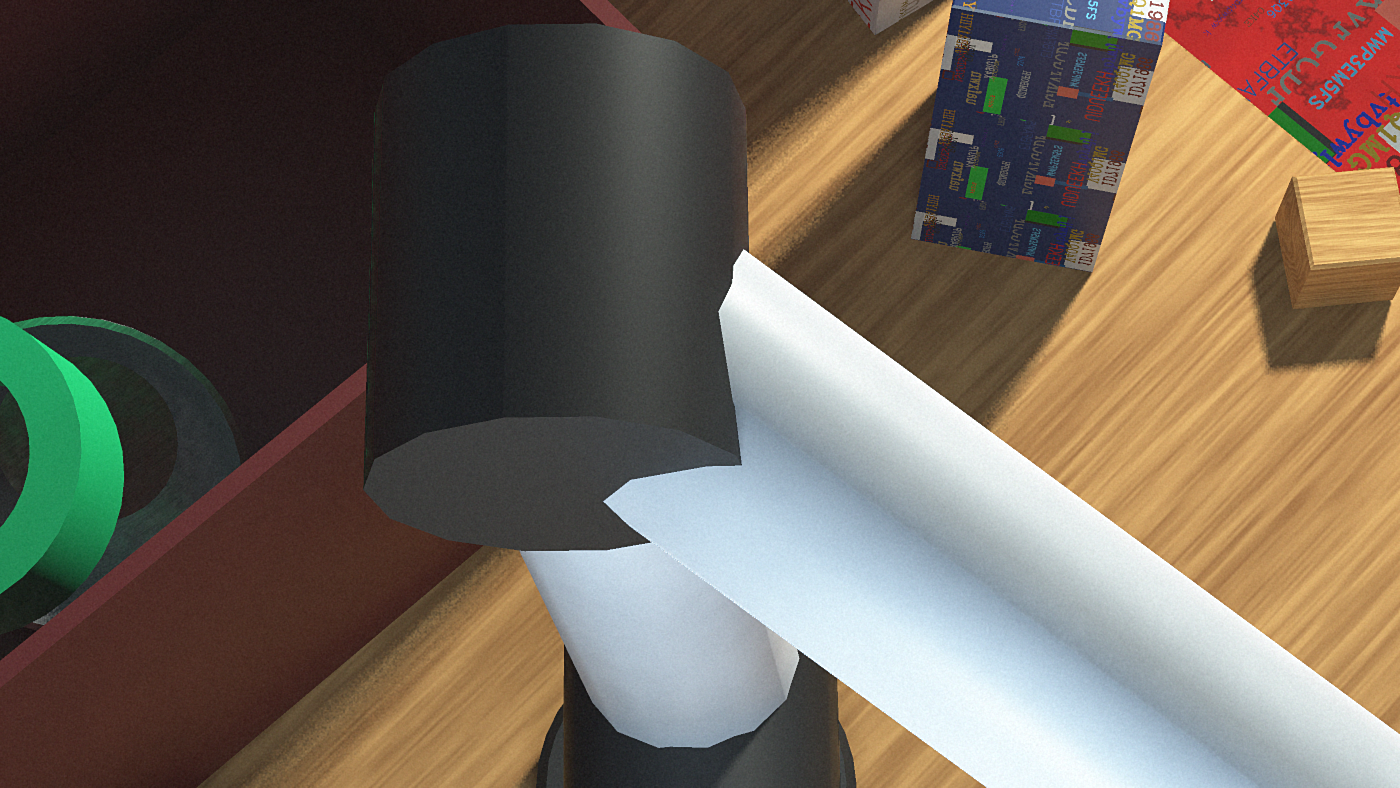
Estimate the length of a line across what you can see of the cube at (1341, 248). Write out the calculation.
Actual span ≈ 5.5 cm
Edges: (1334, 172), (1346, 303)
Span in pixels = √((1346 - 1334)² + (303 - 172)²) = 132 px
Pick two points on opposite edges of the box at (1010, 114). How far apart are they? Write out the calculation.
Actual span ≈ 7.5 cm
Edges: (935, 102), (1133, 136)
Span in pixels = √((1133 - 935)² + (136 - 102)²) = 201 px
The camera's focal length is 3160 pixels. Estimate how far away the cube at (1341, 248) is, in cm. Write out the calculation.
Depth = focal length × actual span / span in pixels = 3160 × 5.5 / 132 = 131.7 cm
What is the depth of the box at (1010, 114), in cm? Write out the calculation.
Depth = focal length × actual span / span in pixels = 3160 × 7.5 / 201 = 117.9 cm
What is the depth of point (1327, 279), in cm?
125.4
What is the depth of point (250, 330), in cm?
126.9
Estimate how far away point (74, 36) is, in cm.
125.4
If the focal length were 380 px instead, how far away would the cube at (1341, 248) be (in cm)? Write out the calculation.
Depth = focal length × actual span / span in pixels = 380 × 5.5 / 132 = 15.8 cm
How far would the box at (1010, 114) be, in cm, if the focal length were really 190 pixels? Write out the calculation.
Depth = focal length × actual span / span in pixels = 190 × 7.5 / 201 = 7.1 cm
